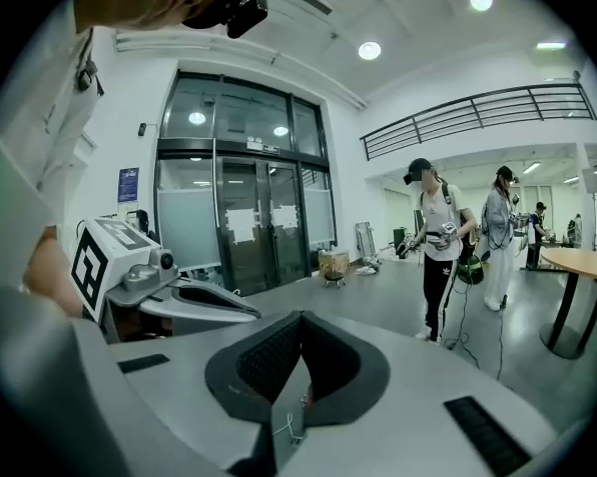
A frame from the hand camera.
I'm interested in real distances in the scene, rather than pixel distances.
Question: dist the spot at (306, 269) to the spot at (254, 110)?
Answer: 3.58 m

Question: Let me know the depth of the spot at (223, 140).
Answer: 2.13 m

Question: Need depth of the spot at (353, 216) from the camera.
Answer: 3.50 m

Question: So how far away from us is the spot at (203, 215) in this picture?
Answer: 2.14 m

Question: Compare the depth of the spot at (422, 278) and the spot at (306, 269). Which is farther?
Answer: the spot at (306, 269)

Question: Determine whether the spot at (289, 244) is positioned at a distance of less than 5.9 m from the camera.
Answer: yes

